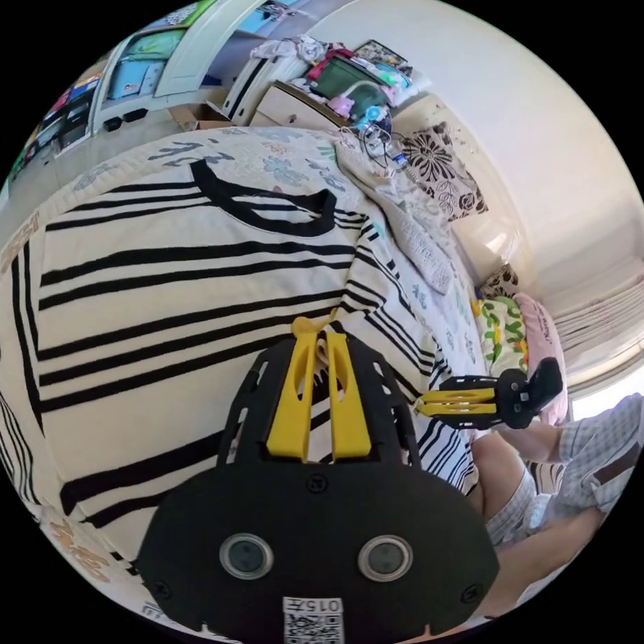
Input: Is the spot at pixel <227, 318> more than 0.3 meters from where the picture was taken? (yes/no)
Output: no
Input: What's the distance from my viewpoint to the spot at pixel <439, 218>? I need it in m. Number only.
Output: 0.720
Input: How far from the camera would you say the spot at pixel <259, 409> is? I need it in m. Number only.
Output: 0.071
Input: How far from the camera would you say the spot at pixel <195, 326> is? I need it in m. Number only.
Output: 0.117
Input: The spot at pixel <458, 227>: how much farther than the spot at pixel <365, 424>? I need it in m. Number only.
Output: 1.003
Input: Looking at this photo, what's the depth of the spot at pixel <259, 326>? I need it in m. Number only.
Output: 0.144
